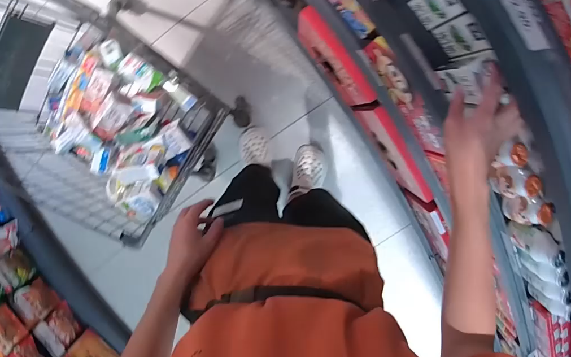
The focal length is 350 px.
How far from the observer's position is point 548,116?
9.97 inches

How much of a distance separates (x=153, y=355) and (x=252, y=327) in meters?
0.184

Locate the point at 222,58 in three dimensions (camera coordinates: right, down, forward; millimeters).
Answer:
(-234, -467, 1281)

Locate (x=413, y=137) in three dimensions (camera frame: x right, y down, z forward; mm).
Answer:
(316, -106, 821)

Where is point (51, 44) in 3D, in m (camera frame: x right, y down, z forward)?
(-0.619, -0.390, 0.746)

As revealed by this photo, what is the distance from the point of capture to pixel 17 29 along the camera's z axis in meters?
0.622

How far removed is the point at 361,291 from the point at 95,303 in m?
1.610

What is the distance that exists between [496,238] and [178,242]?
1.897ft

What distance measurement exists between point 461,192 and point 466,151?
4.9 cm

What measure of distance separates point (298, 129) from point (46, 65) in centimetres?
91.8

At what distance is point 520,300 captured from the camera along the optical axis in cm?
59.2

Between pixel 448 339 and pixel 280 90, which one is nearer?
pixel 448 339

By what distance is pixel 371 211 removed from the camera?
4.734 ft

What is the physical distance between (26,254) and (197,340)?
4.991 ft

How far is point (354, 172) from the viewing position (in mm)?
1388

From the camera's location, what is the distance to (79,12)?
0.791m

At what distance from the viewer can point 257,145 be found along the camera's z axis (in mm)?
1297

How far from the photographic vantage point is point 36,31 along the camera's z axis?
674mm

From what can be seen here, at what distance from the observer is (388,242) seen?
4.934 ft
